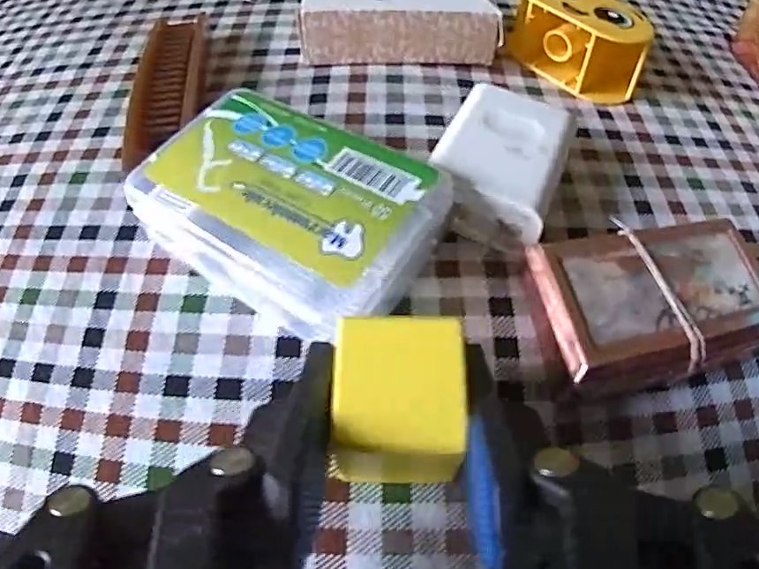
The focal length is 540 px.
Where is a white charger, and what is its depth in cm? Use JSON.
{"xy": [507, 169], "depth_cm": 14.8}
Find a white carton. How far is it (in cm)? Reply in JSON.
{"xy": [397, 28], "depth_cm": 19.8}
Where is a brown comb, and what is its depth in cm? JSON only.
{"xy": [168, 86], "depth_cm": 18.1}
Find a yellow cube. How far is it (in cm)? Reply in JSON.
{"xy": [399, 396], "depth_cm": 9.9}
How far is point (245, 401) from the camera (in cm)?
12.4
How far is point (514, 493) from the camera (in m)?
0.073
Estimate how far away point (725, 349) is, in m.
0.120
